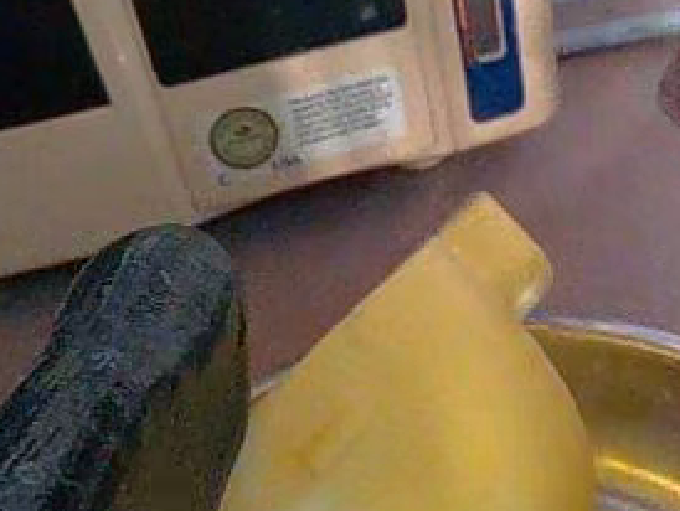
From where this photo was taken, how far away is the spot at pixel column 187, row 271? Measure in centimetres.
9.4 cm, roughly.
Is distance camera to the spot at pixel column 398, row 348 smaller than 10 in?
Yes
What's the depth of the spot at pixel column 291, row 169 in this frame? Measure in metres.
0.299 m from the camera.
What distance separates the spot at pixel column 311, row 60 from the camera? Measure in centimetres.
Maybe 28.3 cm.
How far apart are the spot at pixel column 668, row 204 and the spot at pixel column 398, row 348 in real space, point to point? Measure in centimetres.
About 19.0 cm, straight-line.
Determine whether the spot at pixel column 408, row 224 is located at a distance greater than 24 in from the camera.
No
